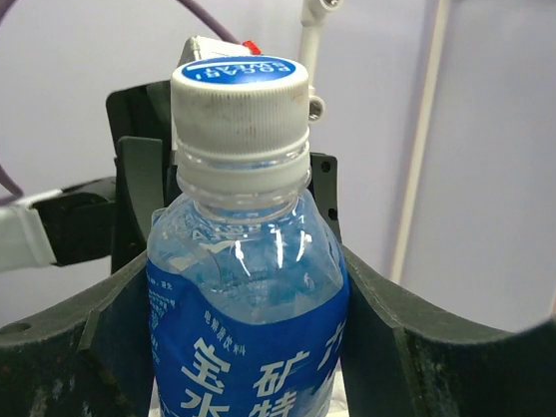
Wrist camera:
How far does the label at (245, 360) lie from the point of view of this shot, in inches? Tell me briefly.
The label at (245, 360) has a depth from the camera of 3.6 in.

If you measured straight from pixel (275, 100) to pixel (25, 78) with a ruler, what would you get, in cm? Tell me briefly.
The 3D distance between pixel (275, 100) and pixel (25, 78) comes to 63.7 cm.

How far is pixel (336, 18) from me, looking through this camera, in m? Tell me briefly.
From the lens, pixel (336, 18) is about 0.743 m away.

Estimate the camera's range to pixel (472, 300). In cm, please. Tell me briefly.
The z-distance from the camera to pixel (472, 300) is 78.5 cm.

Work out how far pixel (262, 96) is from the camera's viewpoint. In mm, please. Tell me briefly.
Pixel (262, 96) lies at roughly 83 mm from the camera.

